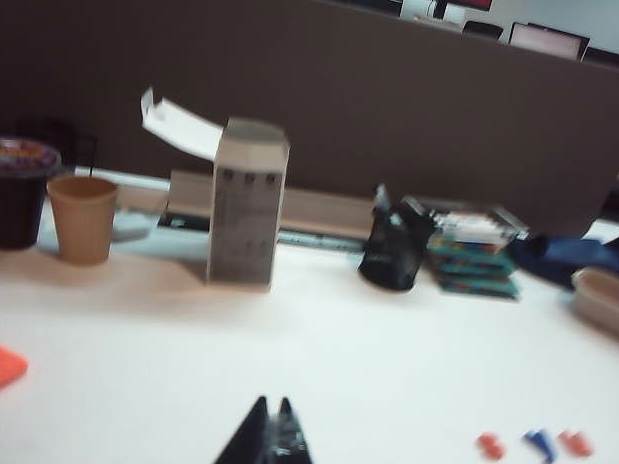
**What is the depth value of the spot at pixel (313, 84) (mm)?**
Roughly 709 mm.

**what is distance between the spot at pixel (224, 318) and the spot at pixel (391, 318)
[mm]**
Roughly 210 mm.

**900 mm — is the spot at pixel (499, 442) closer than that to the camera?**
Yes.

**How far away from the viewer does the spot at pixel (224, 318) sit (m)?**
Roughly 0.513 m.

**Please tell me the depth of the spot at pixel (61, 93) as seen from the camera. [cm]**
Roughly 69.2 cm.

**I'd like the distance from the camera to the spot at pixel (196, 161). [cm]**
Roughly 75.6 cm.

